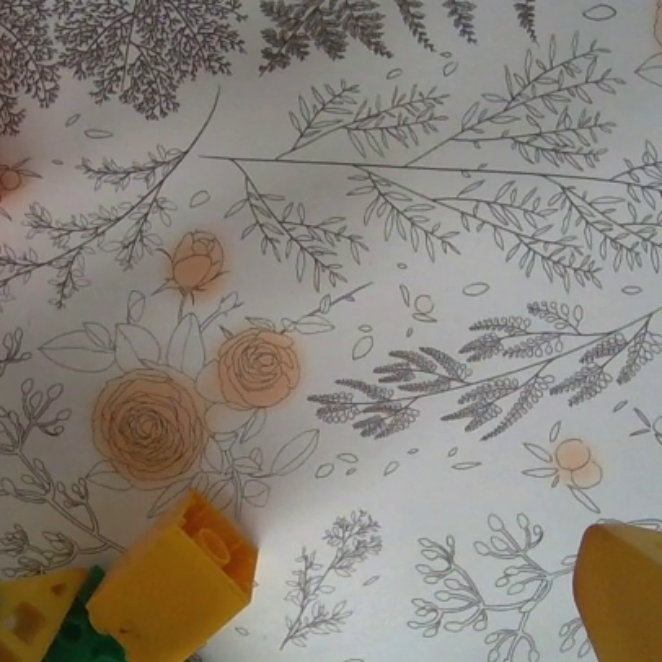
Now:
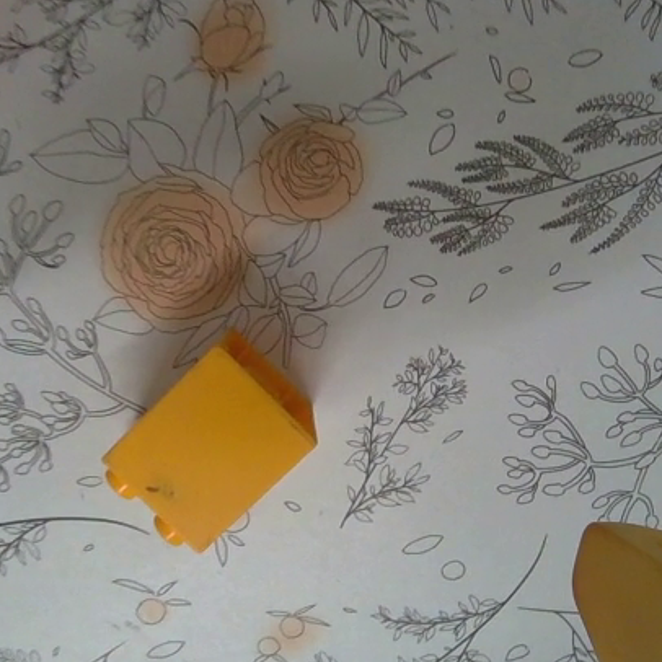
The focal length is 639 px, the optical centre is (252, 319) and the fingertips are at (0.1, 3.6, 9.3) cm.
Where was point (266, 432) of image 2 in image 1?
[211, 591]
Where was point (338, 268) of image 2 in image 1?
[279, 445]
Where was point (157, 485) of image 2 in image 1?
[127, 627]
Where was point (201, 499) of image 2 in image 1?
[160, 642]
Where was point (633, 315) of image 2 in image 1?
[516, 490]
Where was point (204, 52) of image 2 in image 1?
[176, 275]
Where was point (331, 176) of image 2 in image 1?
[275, 374]
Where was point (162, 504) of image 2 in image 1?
[131, 642]
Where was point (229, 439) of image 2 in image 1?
[182, 595]
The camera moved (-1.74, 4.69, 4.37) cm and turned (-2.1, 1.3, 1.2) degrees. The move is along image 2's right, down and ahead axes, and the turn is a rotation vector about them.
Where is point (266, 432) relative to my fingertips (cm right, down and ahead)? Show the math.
In image 1: (211, 591)
Lens distortion: small
Without the rotation = (211, 591) rotated by (2.1, -1.3, -1.2) degrees = (203, 565)
Disparity in y = 565 - 432 = 133 px
Pixels from centre = 565 - 319 = 246 px
Depth = (focal length * move down - pixels from centre * move ahead) / disparity = (639 * 4.69 - 246 * 4.37) / 133 = (2996.91 - 1075.02) / 133 = 1921.89 / 133 = 14.5 cm
Right of the camera = (x - centre x) * depth / focal length = (266 - 252) * 14.5 / 639 = 0.3 cm
Down from the camera = (y - centre y) * depth / focal length = (432 - 319) * 14.5 / 639 = 2.6 cm
From the fingertips = (right, down, depth) - fingertips = (0.3, 2.6, 14.5) - (0.1, 3.6, 9.3) = (0.2, -1.0, 5.2) cm
Between the fingers? no
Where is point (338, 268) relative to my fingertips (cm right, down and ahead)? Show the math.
In image 1: (279, 445)
Lens distortion: small
Without the rotation = (279, 445) rotated by (2.1, -1.3, -1.2) degrees = (267, 420)
Disparity in y = 420 - 268 = 152 px
Pixels from centre = 420 - 319 = 101 px
Depth = (focal length * move down - pixels from centre * move ahead) / disparity = (639 * 4.69 - 101 * 4.37) / 152 = (2996.91 - 441.37) / 152 = 2555.54 / 152 = 16.8 cm
Right of the camera = (x - centre x) * depth / focal length = (338 - 252) * 16.8 / 639 = 2.3 cm
Down from the camera = (y - centre y) * depth / focal length = (268 - 319) * 16.8 / 639 = -1.3 cm
From the fingertips = (right, down, depth) - fingertips = (2.3, -1.3, 16.8) - (0.1, 3.6, 9.3) = (2.2, -4.9, 7.5) cm
Between the fingers? no
